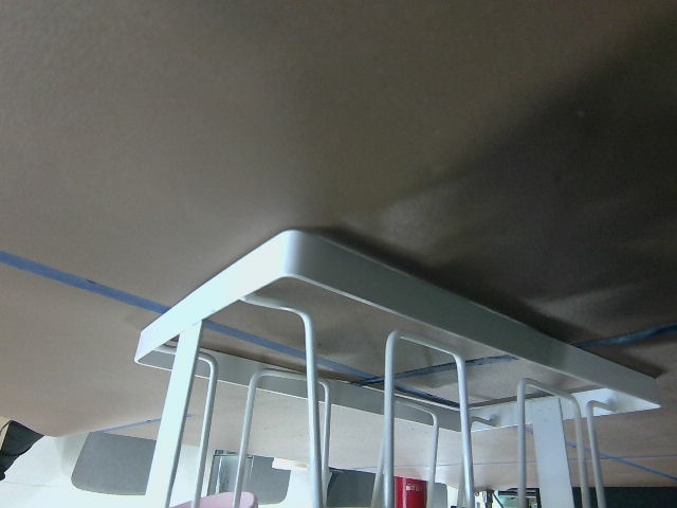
camera range to the spot at 213,167	11.7 cm.
depth separation the spot at 441,59 to the spot at 519,162	2.3 cm.
depth to the spot at 546,376	26.0 cm.
